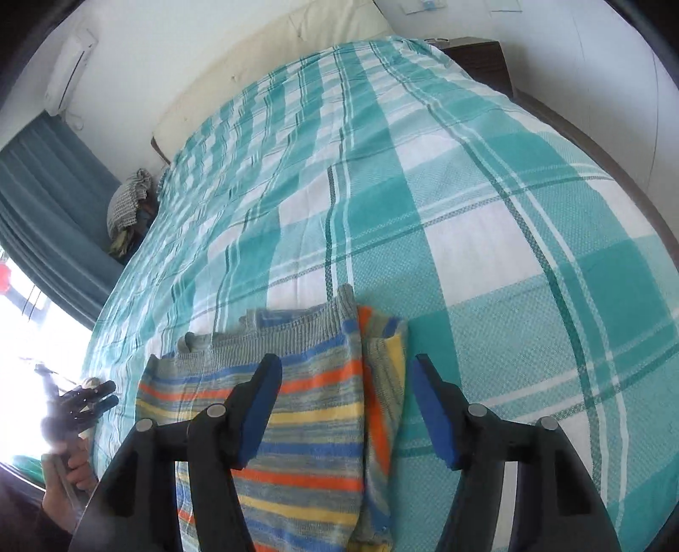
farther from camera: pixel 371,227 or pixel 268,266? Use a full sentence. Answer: Between pixel 371,227 and pixel 268,266, the object deeper in the scene is pixel 268,266.
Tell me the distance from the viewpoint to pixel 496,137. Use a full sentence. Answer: From the viewpoint of this photo, pixel 496,137 is 8.5 inches away.
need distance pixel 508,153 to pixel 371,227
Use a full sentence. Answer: Measured point to point, pixel 508,153 and pixel 371,227 are 6.5 inches apart.
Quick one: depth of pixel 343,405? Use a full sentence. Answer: From where the picture was taken, pixel 343,405 is about 6.5 inches away.
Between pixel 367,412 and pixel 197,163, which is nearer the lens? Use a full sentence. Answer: Between pixel 197,163 and pixel 367,412, the lens is nearest to pixel 367,412.
